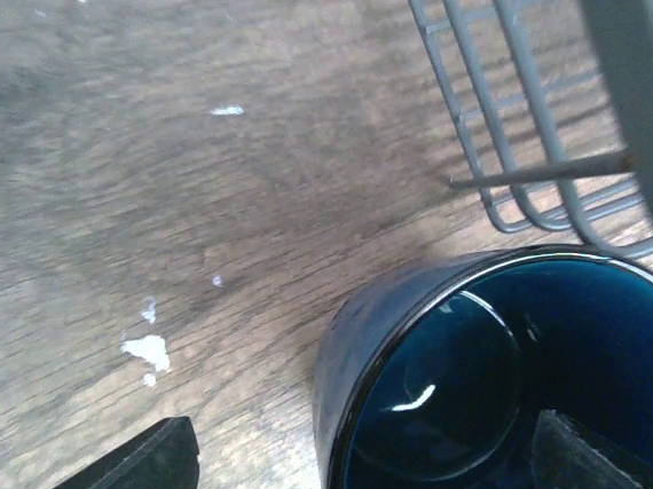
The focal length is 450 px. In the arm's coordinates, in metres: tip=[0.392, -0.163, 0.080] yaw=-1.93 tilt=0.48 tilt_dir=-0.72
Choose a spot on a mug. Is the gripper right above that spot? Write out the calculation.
Mug: pixel (518, 401)
Where the gripper would land: (330, 377)
Gap right in the image ≈ 0.068 m
Gap up in the image ≈ -0.011 m
Image right, in the arm's axes = (cos(yaw), sin(yaw)) = (cos(-1.93), sin(-1.93)) = (-0.352, -0.936)
Image up, in the arm's axes = (-sin(yaw), cos(yaw)) = (0.936, -0.352)
Move = gap right × image right + gap up × image up = 0.068 × (-0.352, -0.936) + (-0.011) × (0.936, -0.352) = (-0.034, -0.060) m
Goal = tip + move = (0.392, -0.163) + (-0.034, -0.060) = (0.358, -0.223) m
Distance to move = √((-0.034)² + (-0.060)²) = 0.069 m
Lined up (within 0.02 m)? 0.069 ≥ 0.02, so no
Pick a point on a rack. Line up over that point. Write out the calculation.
Rack: pixel (529, 172)
Where the gripper would land: (330, 377)
Gap right in the image ≈ 0.039 m
Gap up in the image ≈ 0.058 m
Image right, in the arm's axes = (cos(yaw), sin(yaw)) = (cos(-1.93), sin(-1.93)) = (-0.352, -0.936)
Image up, in the arm's axes = (-sin(yaw), cos(yaw)) = (0.936, -0.352)
Move = gap right × image right + gap up × image up = 0.039 × (-0.352, -0.936) + 0.058 × (0.936, -0.352) = (0.041, -0.057) m
Goal = tip + move = (0.392, -0.163) + (0.041, -0.057) = (0.433, -0.220) m
Distance to move = √(0.041² + (-0.057)²) = 0.070 m
Already lined up (within 0.02 m)? 0.070 ≥ 0.02, so no
